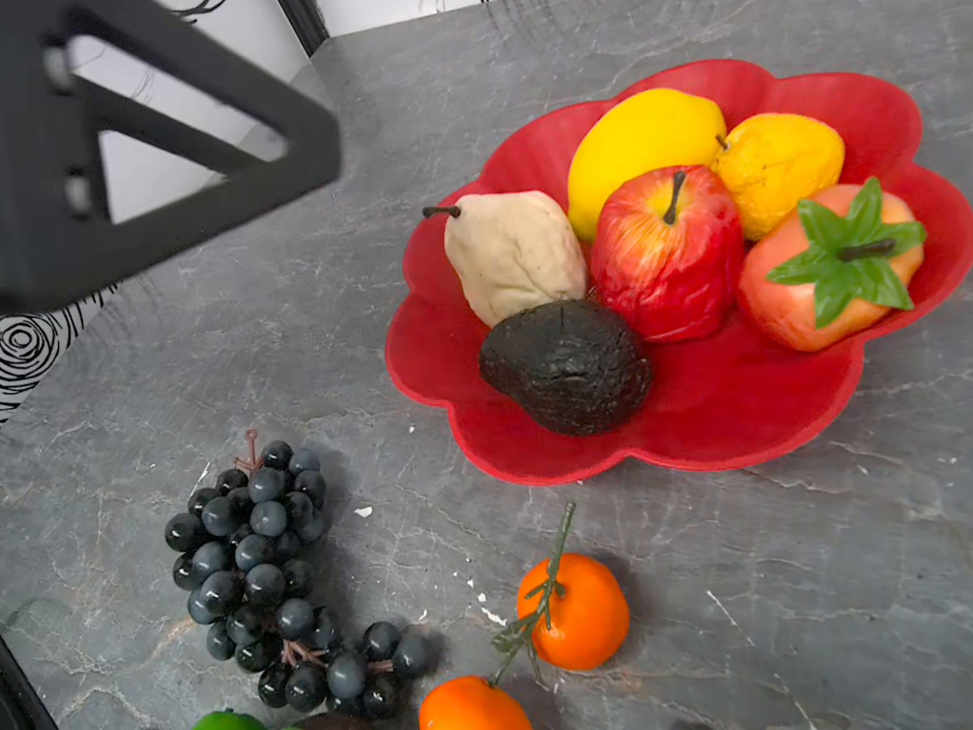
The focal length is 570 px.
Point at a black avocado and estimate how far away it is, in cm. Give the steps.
Location: (560, 357)
Edges: (511, 316), (634, 413)
Apparent span = sqrt((634 - 511)**2 + (413 - 316)**2) = 157 px
True span ~ 7.1 cm
Distance from the camera = focal length * true span / apparent span = 570 * 7.1 / 157 = 25.8 cm
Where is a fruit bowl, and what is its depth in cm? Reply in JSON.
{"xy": [742, 397], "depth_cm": 25.2}
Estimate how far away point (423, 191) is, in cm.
47.4
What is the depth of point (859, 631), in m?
0.20
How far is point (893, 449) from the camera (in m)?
0.23
